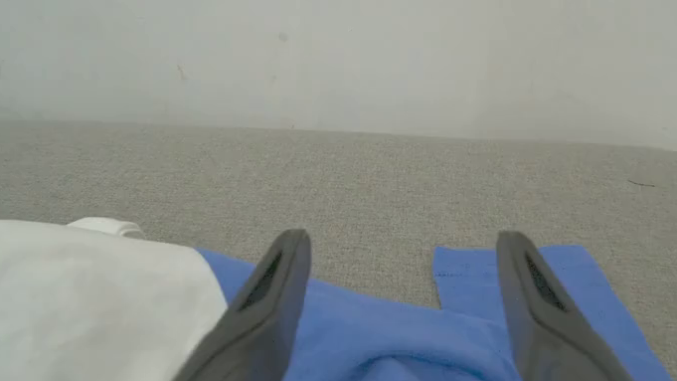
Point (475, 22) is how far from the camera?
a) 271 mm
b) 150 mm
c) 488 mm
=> c
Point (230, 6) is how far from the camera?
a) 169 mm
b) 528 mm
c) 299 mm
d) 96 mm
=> b
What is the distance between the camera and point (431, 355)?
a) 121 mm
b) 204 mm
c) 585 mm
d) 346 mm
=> b
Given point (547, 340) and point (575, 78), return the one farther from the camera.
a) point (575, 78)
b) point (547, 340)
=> a
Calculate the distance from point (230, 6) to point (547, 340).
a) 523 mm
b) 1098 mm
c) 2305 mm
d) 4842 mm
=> a
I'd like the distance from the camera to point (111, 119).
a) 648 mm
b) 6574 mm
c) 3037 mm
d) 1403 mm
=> a
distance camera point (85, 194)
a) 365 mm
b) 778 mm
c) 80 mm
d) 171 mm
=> a
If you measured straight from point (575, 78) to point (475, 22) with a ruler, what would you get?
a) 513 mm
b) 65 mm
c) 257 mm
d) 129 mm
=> d
